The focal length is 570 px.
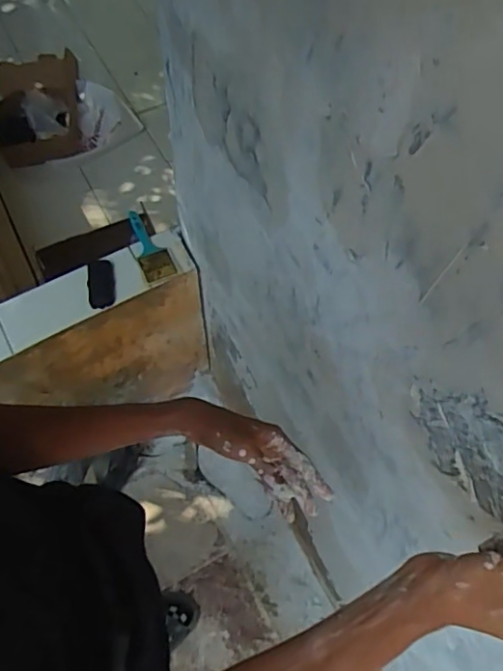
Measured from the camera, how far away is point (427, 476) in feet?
2.154

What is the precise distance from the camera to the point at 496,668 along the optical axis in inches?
27.82

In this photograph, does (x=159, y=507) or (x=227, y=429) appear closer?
(x=227, y=429)

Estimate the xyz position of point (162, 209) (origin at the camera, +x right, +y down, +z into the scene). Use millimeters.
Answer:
(-322, -459, 2057)

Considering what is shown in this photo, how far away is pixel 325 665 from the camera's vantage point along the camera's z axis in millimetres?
416

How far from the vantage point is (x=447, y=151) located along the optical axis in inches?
15.82

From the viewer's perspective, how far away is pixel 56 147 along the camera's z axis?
7.227ft

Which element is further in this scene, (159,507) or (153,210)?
(153,210)

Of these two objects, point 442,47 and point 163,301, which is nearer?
point 442,47

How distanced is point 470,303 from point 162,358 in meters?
1.105

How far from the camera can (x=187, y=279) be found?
48.79 inches

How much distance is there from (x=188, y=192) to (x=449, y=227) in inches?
28.81

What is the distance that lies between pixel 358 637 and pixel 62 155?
2165 mm

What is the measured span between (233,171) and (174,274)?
429 millimetres

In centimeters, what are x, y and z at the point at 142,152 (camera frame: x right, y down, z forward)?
(-43.1, -72.6, 223.9)

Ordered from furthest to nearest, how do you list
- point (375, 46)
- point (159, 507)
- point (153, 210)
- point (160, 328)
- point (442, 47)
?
1. point (153, 210)
2. point (159, 507)
3. point (160, 328)
4. point (375, 46)
5. point (442, 47)

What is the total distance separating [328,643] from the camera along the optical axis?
1.396 feet

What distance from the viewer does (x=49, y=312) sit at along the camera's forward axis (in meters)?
1.189

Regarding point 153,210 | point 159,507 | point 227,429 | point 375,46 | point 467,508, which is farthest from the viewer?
point 153,210

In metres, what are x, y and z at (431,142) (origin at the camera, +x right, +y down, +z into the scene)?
(0.131, -0.141, 0.412)

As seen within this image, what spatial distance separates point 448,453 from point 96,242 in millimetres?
1337

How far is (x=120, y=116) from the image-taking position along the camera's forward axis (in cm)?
226.8

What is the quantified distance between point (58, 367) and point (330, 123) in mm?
923
